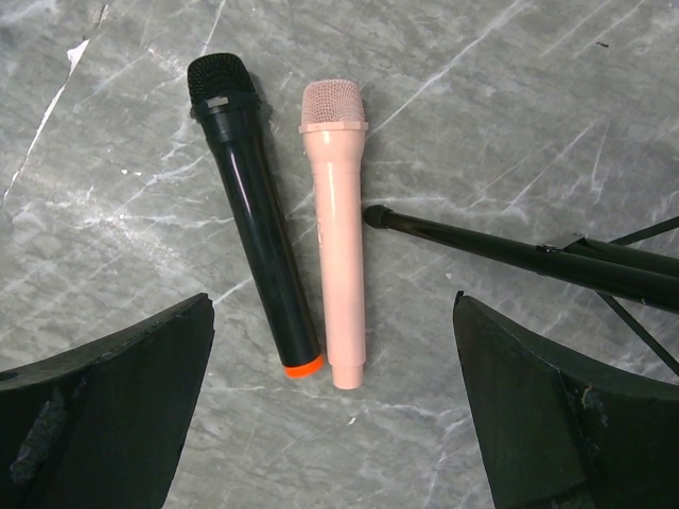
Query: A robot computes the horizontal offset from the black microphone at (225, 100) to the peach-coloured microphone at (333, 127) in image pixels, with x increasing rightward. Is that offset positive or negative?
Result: positive
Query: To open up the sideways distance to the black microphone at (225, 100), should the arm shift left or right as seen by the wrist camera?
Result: right
